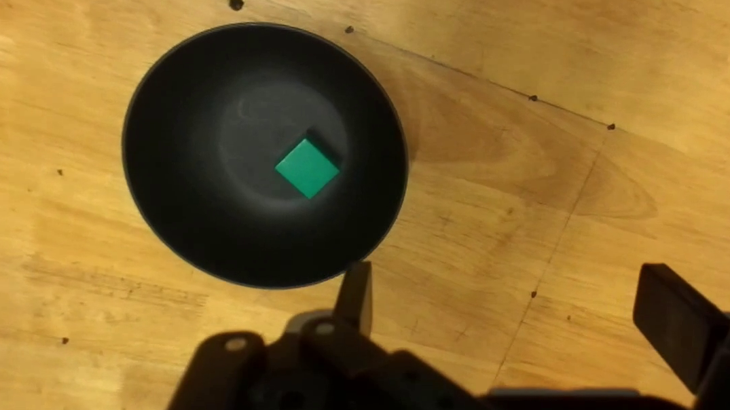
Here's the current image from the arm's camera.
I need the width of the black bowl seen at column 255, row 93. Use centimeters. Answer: 17.0 cm
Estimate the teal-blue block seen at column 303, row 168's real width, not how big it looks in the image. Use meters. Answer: 0.033 m
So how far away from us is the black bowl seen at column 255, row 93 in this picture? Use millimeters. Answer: 349 mm
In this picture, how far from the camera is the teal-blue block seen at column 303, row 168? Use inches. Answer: 13.7 in
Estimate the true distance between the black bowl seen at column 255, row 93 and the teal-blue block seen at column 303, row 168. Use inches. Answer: 2.5 in
